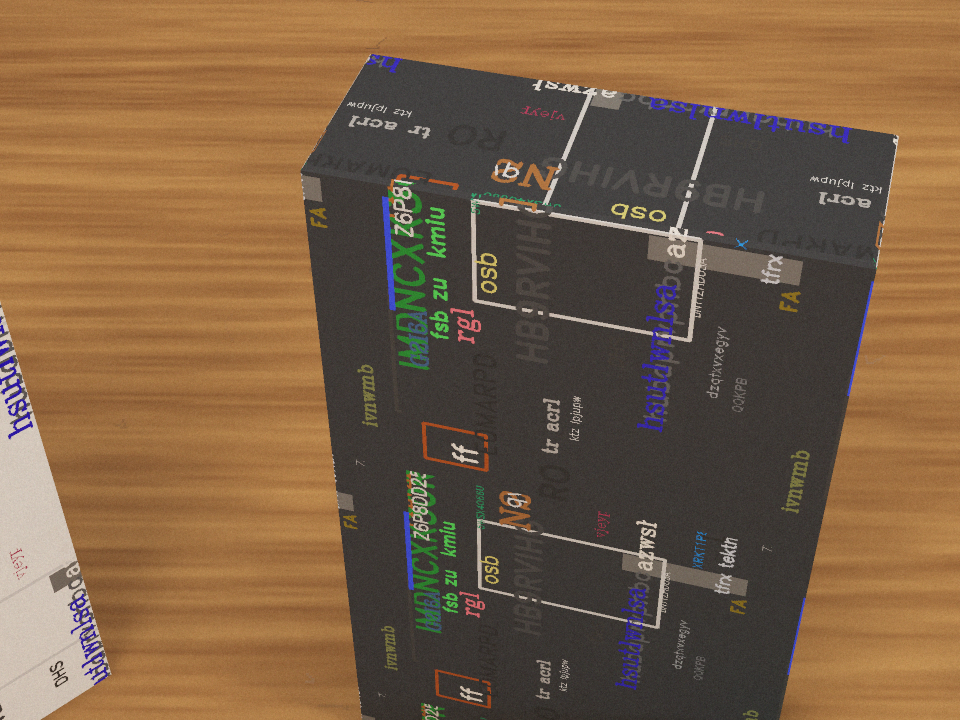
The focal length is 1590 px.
What distance separates the point at column 129, row 16 from the camera?
approximately 594 mm
Would the point at column 356, row 594 be more than 200 mm from the camera in this shot?
yep
the depth at the box seen at column 582, row 388?
approximately 275 mm
From where this photo was taken, how far away is the point at column 737, row 431?
approximately 271 mm
Depth reading at the point at column 706, row 410?
approximately 270 mm
Ranking the point at column 397, row 63 and the point at column 861, row 261 by distance from the camera, which comes out farther?
the point at column 397, row 63
